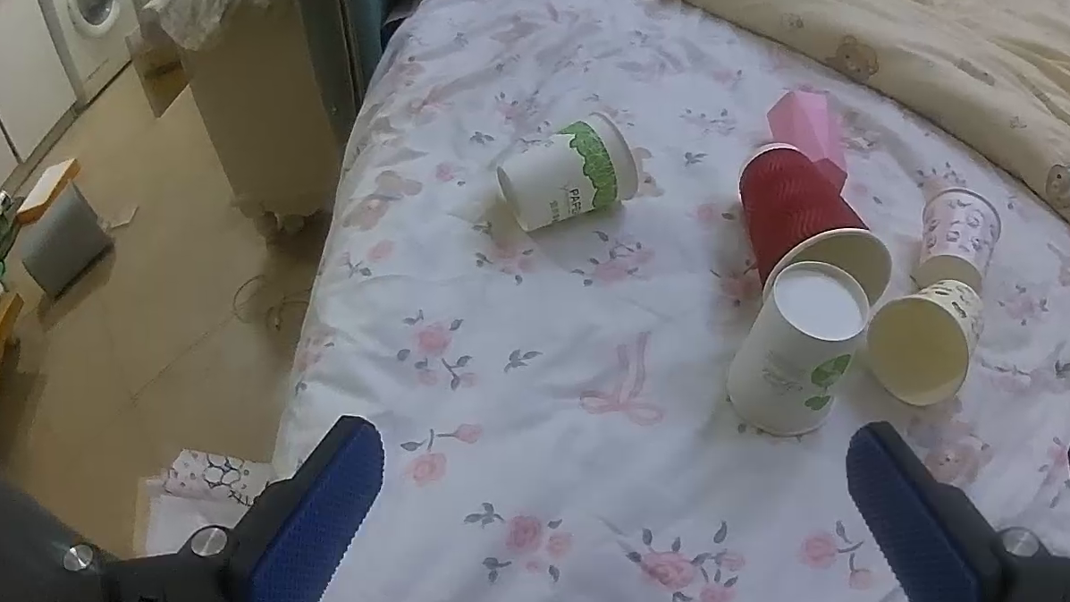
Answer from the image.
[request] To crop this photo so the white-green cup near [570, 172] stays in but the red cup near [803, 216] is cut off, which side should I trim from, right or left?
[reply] Right.
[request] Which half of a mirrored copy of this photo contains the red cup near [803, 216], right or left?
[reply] Left.
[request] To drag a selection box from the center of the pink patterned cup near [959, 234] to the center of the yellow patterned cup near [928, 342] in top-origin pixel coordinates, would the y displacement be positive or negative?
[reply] Positive.
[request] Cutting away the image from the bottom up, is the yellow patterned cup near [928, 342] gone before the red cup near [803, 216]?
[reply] Yes.
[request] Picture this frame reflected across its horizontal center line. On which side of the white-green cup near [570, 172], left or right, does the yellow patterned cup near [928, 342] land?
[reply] Right.
